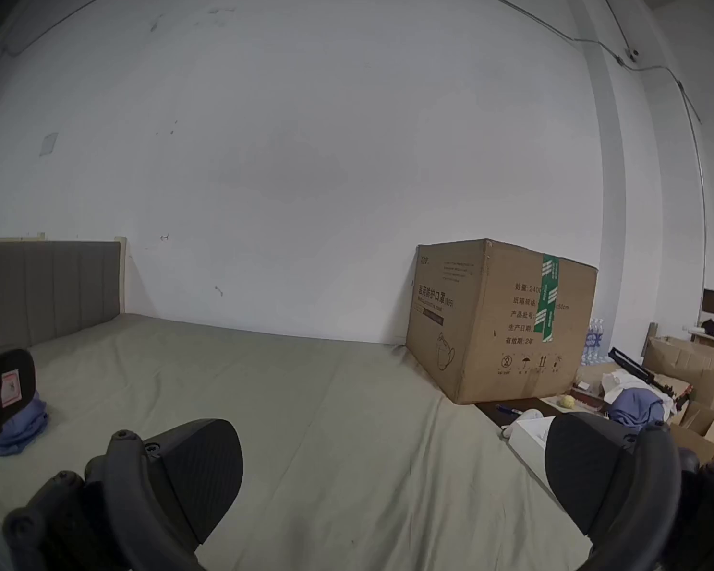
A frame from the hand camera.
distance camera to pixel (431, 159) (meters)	1.26
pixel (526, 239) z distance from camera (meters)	1.37
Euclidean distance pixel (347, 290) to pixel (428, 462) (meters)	0.91
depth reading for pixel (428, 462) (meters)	0.46
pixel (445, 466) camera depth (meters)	0.44
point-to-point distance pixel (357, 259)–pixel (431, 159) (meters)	0.64
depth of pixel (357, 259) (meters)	1.28
